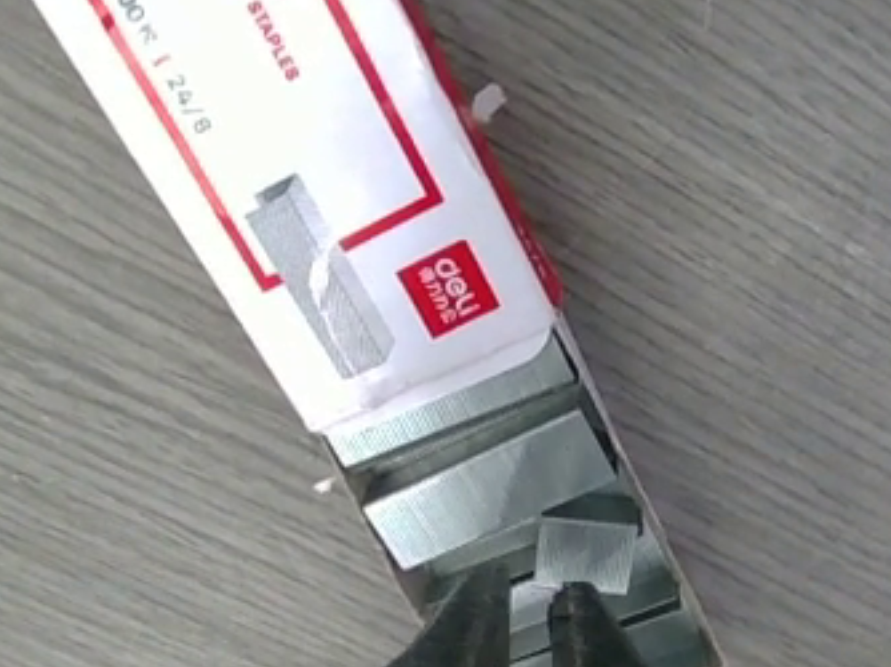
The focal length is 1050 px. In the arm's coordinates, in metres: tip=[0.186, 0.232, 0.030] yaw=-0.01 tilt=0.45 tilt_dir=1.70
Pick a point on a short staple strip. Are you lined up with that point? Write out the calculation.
Short staple strip: pixel (588, 553)
Going straight down, the gripper lands at: (530, 574)
Gap right in the image ≈ 0.009 m
Gap up in the image ≈ 0.004 m
Image right, in the arm's axes = (cos(yaw), sin(yaw)) = (cos(-0.01), sin(-0.01)) = (1.000, -0.010)
Image up, in the arm's axes = (-sin(yaw), cos(yaw)) = (0.010, 1.000)
Move = gap right × image right + gap up × image up = 0.009 × (1.000, -0.010) + 0.004 × (0.010, 1.000) = (0.009, 0.004) m
Goal = tip + move = (0.186, 0.232) + (0.009, 0.004) = (0.195, 0.236) m
Length of the move = √(0.009² + 0.004²) = 0.010 m
Lined up (within 0.02 m)? 0.010 < 0.02, so yes
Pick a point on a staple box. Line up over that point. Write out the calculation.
Staple box: pixel (262, 129)
Going straight down, the gripper lands at: (530, 574)
Gap right in the image ≈ -0.032 m
Gap up in the image ≈ 0.064 m
Image right, in the arm's axes = (cos(yaw), sin(yaw)) = (cos(-0.01), sin(-0.01)) = (1.000, -0.010)
Image up, in the arm's axes = (-sin(yaw), cos(yaw)) = (0.010, 1.000)
Move = gap right × image right + gap up × image up = -0.032 × (1.000, -0.010) + 0.064 × (0.010, 1.000) = (-0.031, 0.064) m
Goal = tip + move = (0.186, 0.232) + (-0.031, 0.064) = (0.155, 0.296) m
Length of the move = √((-0.031)² + 0.064²) = 0.071 m
Lined up before moving (within 0.02 m)? 0.071 ≥ 0.02, so no
